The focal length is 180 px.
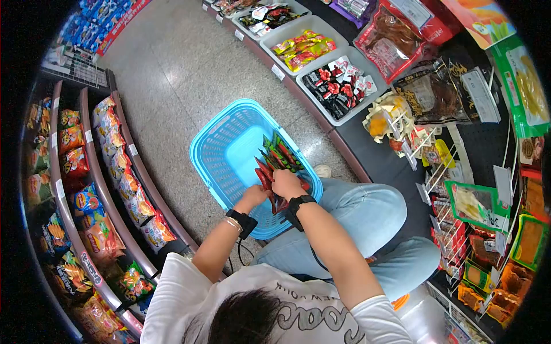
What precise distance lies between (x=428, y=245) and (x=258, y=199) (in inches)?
22.11

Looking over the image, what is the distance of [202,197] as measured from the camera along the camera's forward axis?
834mm

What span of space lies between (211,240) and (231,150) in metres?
0.525

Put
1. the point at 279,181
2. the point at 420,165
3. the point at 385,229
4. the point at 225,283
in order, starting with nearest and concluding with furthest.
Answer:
the point at 225,283, the point at 385,229, the point at 279,181, the point at 420,165

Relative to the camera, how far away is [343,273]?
0.270 meters

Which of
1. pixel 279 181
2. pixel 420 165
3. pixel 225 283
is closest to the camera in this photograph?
pixel 225 283

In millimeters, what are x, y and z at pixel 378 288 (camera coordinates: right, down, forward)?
(159, 205, 231)

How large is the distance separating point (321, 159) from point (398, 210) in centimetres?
53.4

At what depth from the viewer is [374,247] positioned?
1.112 feet

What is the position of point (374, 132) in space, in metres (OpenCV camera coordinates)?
(0.296, -0.137, 0.546)

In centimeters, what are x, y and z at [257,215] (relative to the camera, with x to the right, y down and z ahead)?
(-12.0, 17.1, 67.6)

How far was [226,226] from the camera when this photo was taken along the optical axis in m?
0.393

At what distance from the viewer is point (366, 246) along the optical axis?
334mm

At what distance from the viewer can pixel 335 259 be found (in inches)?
11.69

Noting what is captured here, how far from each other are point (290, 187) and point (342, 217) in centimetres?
15.2

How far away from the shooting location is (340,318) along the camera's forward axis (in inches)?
7.88

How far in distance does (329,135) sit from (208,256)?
627 mm

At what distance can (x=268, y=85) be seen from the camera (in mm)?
794

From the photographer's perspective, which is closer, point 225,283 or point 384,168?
point 225,283

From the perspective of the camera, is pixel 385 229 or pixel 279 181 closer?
pixel 385 229

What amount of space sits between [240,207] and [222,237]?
10.9 cm

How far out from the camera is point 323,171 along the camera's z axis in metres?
0.769
